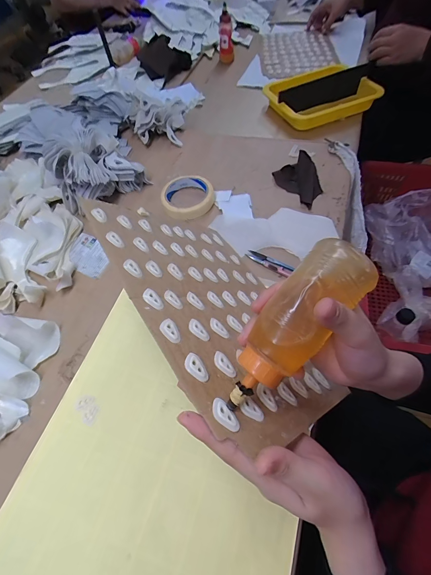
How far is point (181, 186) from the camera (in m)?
0.545
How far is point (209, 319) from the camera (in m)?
0.337
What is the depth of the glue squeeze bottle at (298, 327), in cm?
20.0
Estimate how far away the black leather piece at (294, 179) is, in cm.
57.3
